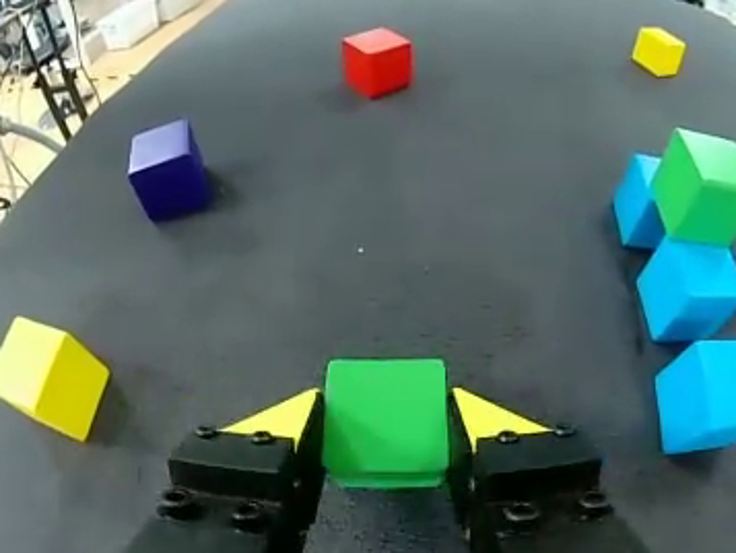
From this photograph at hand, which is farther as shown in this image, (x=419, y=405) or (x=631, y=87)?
(x=631, y=87)

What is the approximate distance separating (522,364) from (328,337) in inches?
2.60

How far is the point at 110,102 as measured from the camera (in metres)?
0.27

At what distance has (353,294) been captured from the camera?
15.8cm

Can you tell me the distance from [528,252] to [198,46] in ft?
1.02

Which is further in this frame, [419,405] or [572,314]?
[572,314]

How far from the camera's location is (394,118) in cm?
22.3

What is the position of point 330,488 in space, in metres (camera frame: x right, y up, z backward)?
(-0.012, -0.062, -0.117)

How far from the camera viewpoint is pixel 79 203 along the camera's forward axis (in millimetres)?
199

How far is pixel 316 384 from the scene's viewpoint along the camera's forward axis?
13.8 centimetres

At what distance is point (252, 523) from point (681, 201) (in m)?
0.15

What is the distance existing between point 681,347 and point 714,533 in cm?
7.4

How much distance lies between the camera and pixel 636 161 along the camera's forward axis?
155mm

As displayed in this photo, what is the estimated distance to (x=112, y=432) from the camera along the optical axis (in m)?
0.13

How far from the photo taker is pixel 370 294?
0.16 m

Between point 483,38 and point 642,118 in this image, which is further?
point 483,38

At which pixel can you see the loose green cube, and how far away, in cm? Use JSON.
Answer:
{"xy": [386, 411], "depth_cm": 10.0}

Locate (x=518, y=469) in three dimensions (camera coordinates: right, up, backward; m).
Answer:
(0.025, -0.033, -0.066)
